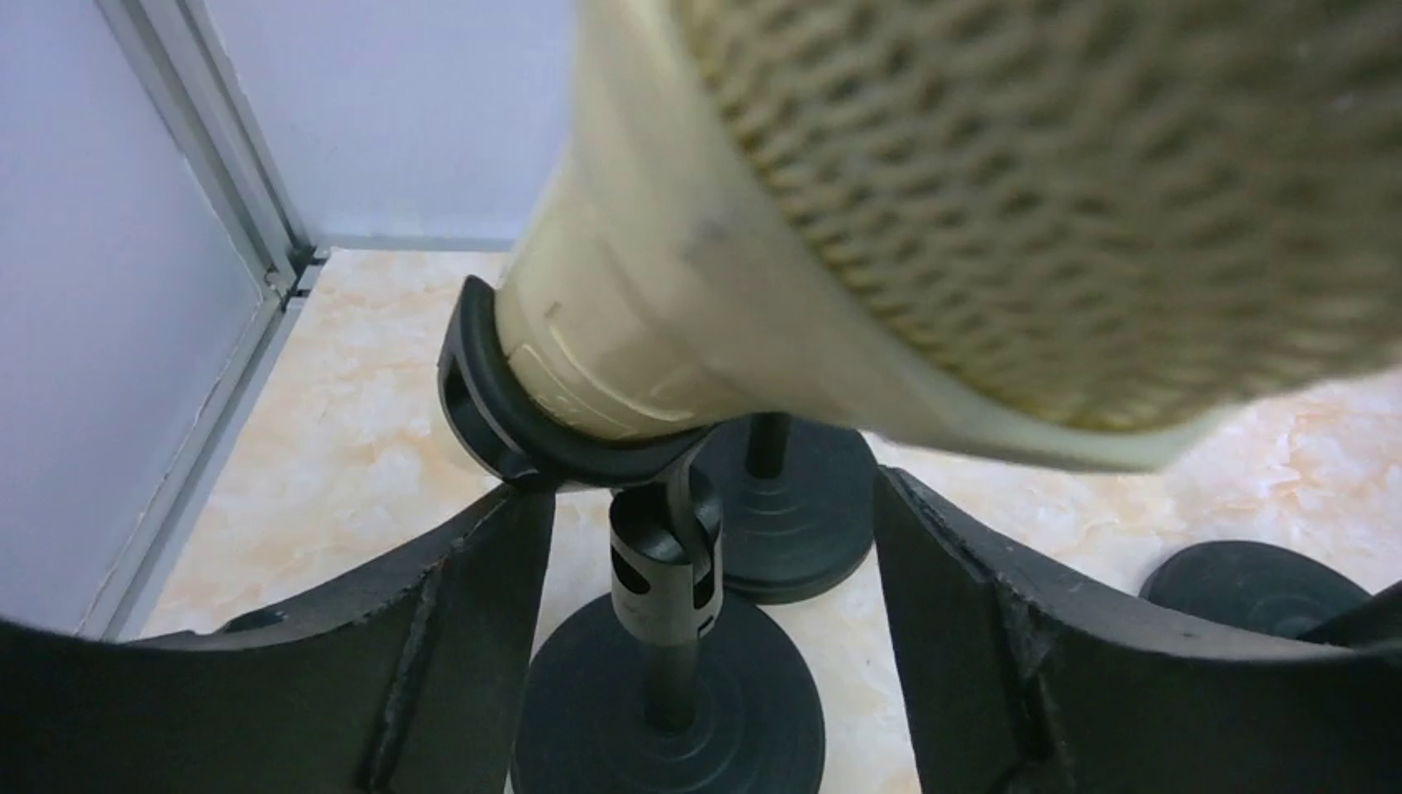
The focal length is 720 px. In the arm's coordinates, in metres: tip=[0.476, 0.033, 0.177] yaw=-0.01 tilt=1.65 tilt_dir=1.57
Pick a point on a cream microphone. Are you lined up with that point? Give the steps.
Cream microphone: pixel (986, 227)
Spot straight below the gripper: (700, 691)
Error right in the picture: about 0.013 m
Error up in the picture: about -0.055 m, ignoring height (the point only appears above the landing spot because of the viewpoint)
Picture right, in the arm's axes = (cos(yaw), sin(yaw)) = (cos(-0.01), sin(-0.01)) = (1.000, -0.010)
Picture up, in the arm's axes = (-sin(yaw), cos(yaw)) = (0.010, 1.000)
Move = error right * picture right + error up * picture up = 0.013 * (1.000, -0.010) + (-0.055) * (0.010, 1.000) = (0.012, -0.055) m
Goal = tip + move = (0.476, 0.033) + (0.012, -0.055) = (0.488, -0.022) m
Length of the move = sqrt(0.012^2 + (-0.055)^2) = 0.056 m
Lined up (within 0.02 m)? 0.056 >= 0.02, so no
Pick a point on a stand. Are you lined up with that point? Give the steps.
Stand: pixel (791, 467)
Spot straight below the gripper: (700, 691)
Error right in the picture: about 0.040 m
Error up in the picture: about 0.115 m
Picture right, in the arm's axes = (cos(yaw), sin(yaw)) = (cos(-0.01), sin(-0.01)) = (1.000, -0.010)
Picture up, in the arm's axes = (-sin(yaw), cos(yaw)) = (0.010, 1.000)
Move = error right * picture right + error up * picture up = 0.040 * (1.000, -0.010) + 0.115 * (0.010, 1.000) = (0.041, 0.115) m
Goal = tip + move = (0.476, 0.033) + (0.041, 0.115) = (0.517, 0.148) m
Length of the move = sqrt(0.041^2 + 0.115^2) = 0.122 m
Lined up (within 0.02 m)? 0.122 >= 0.02, so no
